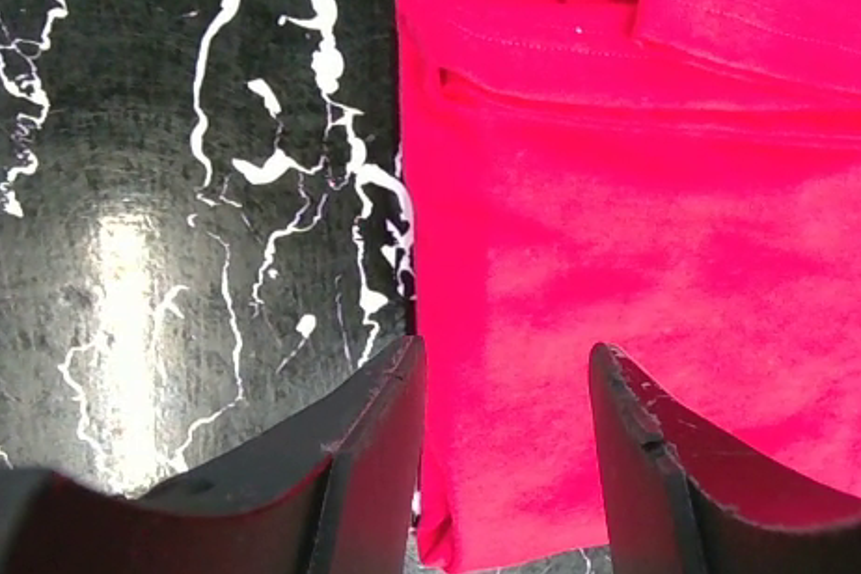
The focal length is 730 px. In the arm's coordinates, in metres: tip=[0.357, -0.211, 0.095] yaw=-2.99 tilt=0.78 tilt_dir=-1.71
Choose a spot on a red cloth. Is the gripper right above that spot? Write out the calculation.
Red cloth: at (697, 54)
Spot straight below the gripper: (446, 305)
Offset right in the image ≈ 0.068 m
Offset up in the image ≈ 0.073 m
Image right, in the arm's axes = (cos(yaw), sin(yaw)) = (cos(-2.99), sin(-2.99)) = (-0.989, -0.151)
Image up, in the arm's axes = (-sin(yaw), cos(yaw)) = (0.151, -0.989)
Move = offset right × image right + offset up × image up = 0.068 × (-0.989, -0.151) + 0.073 × (0.151, -0.989) = (-0.056, -0.082) m
Goal = tip + move = (0.357, -0.211) + (-0.056, -0.082) = (0.301, -0.293) m
Distance to move = √((-0.056)² + (-0.082)²) = 0.099 m
Lined up (within 0.02 m)? 0.099 ≥ 0.02, so no
